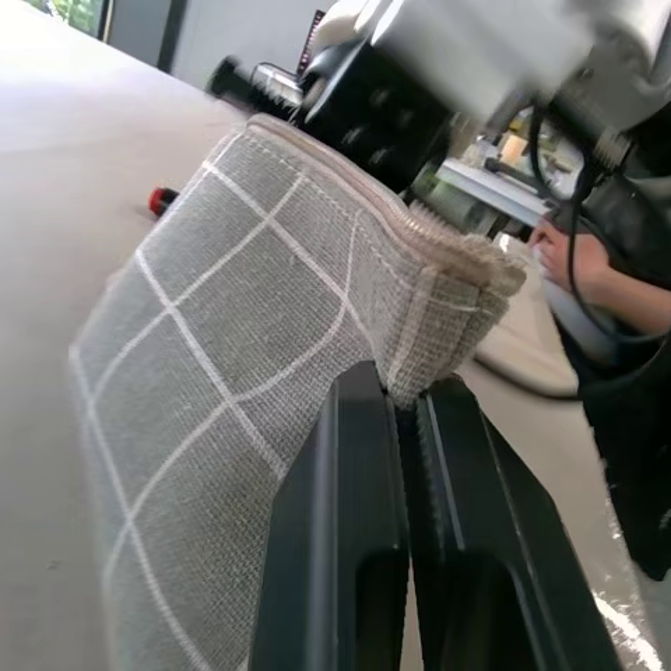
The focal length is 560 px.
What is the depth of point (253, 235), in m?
0.134
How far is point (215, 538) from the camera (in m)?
0.102
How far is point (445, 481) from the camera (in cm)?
6.5
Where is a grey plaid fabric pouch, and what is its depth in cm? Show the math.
Location: (285, 273)
Opposite edges: (103, 576), (386, 191)
Size in the image = √((386 − 103)² + (576 − 191)²) = 478 px
Actual size ≈ 10.6 cm
Distance = focal length × actual size ÷ size in the image = 560 × 10.6 ÷ 478 = 12.4 cm
